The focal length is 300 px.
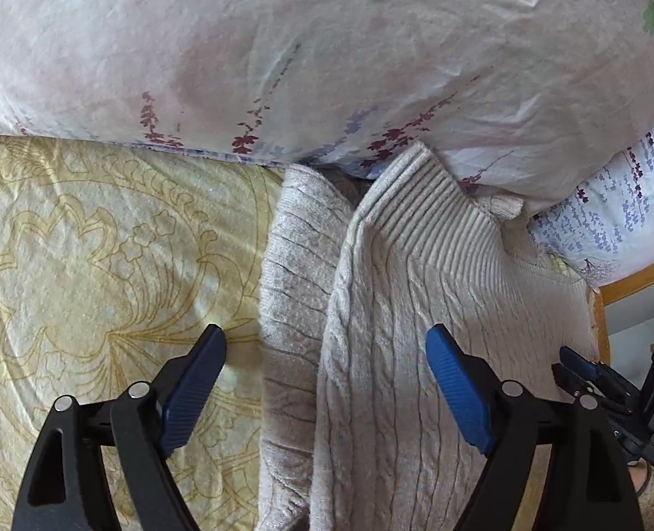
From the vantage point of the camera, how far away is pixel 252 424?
10.8 centimetres

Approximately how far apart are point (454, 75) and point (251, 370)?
139mm

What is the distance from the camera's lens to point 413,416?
0.125 m

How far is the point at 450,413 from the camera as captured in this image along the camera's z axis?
133 millimetres

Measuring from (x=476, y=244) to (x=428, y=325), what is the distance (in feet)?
0.267

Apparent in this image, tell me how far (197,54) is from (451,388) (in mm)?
136

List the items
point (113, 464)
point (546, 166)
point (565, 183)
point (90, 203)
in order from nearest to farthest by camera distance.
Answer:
point (113, 464)
point (90, 203)
point (546, 166)
point (565, 183)

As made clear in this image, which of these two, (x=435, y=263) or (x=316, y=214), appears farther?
(x=435, y=263)

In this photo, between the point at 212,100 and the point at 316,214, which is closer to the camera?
the point at 212,100

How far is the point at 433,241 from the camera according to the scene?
6.74 inches

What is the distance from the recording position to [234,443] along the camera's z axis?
3.98 inches

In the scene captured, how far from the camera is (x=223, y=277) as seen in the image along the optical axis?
0.129m

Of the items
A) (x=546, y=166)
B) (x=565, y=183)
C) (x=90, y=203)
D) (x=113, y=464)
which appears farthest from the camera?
(x=565, y=183)

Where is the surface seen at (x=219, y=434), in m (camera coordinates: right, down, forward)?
(-0.043, 0.068, 0.100)

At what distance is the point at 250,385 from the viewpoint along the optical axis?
0.115 meters

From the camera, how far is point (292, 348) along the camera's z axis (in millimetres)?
117

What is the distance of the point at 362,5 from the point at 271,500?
0.556 ft

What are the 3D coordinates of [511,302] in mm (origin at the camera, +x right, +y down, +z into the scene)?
(159, 33, 220)

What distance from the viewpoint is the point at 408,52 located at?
0.072 m

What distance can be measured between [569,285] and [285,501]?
460mm

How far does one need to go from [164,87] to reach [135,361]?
0.333 feet

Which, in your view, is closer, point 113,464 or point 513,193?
point 113,464

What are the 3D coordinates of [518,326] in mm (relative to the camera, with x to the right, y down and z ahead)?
(159, 53, 208)
